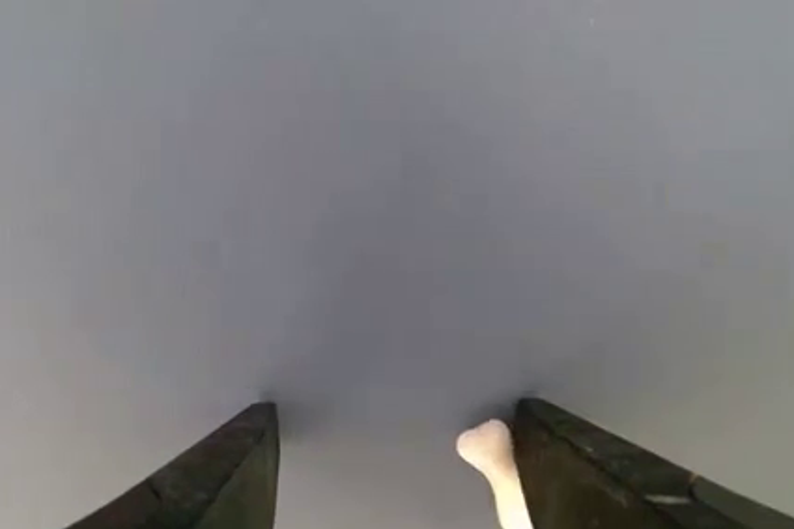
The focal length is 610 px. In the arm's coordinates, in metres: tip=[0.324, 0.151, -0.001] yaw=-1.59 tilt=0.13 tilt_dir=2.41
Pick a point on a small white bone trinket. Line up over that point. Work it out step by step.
Small white bone trinket: pixel (494, 475)
Going straight down, the gripper lands at: (398, 435)
Gap right in the picture ≈ 0.018 m
Gap up in the picture ≈ -0.008 m
Picture right, in the arm's axes = (cos(yaw), sin(yaw)) = (cos(-1.59), sin(-1.59)) = (-0.019, -1.000)
Picture up, in the arm's axes = (-sin(yaw), cos(yaw)) = (1.000, -0.019)
Move = gap right × picture right + gap up × picture up = 0.018 × (-0.019, -1.000) + (-0.008) × (1.000, -0.019) = (-0.008, -0.018) m
New position = tip + move = (0.324, 0.151) + (-0.008, -0.018) = (0.316, 0.133) m
Distance to move = √((-0.008)² + (-0.018)²) = 0.01970 m
Already lined up (within 0.02 m)? 0.01970 < 0.02, so yes
